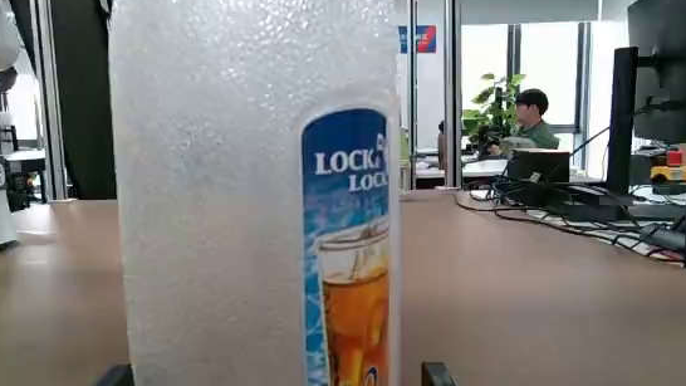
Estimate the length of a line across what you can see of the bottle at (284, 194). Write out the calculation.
Actual span ≈ 8.0 cm
Opposite edges: (118, 196), (398, 193)
Span in the image = sqrt((398 - 118)^2 + (196 - 193)^2) = 280 px
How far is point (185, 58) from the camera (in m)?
0.12
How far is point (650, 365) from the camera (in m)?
0.34
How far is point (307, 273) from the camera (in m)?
0.13
